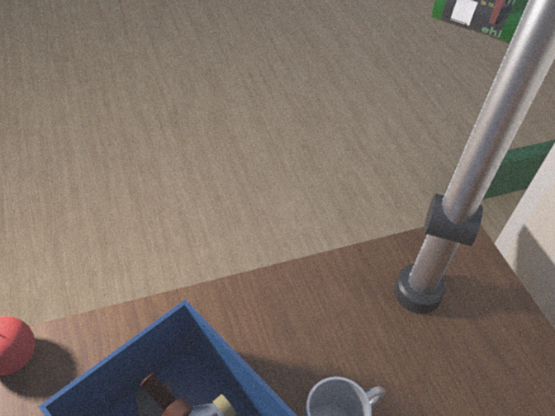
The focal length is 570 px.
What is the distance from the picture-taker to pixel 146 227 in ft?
6.85

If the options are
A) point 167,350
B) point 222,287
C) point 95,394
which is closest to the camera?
point 95,394

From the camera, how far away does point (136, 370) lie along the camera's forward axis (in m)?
0.72

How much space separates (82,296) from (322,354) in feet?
4.26

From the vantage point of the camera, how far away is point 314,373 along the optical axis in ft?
2.59

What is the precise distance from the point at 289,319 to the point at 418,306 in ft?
0.63

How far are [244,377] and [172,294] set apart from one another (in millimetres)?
220

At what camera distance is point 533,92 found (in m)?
0.56

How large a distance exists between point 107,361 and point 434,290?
47.1 cm

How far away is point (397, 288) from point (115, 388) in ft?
1.39

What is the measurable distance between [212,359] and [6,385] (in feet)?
0.90

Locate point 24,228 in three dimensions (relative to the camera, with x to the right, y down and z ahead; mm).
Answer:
(-906, 72, 2054)

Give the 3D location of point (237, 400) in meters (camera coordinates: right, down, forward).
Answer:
(-0.053, 0.255, 0.756)

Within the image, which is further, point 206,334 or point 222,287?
point 222,287

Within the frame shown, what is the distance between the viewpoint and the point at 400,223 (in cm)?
217.3

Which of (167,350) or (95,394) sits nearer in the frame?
(95,394)

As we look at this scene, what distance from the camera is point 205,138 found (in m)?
2.40

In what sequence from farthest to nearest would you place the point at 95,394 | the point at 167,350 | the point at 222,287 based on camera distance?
the point at 222,287, the point at 167,350, the point at 95,394

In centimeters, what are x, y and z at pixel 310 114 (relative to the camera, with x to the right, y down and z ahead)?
(14.9, -41.8, 254.2)

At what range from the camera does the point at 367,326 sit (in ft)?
2.76

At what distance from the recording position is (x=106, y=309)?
83.3 cm

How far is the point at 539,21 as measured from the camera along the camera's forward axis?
50.2cm
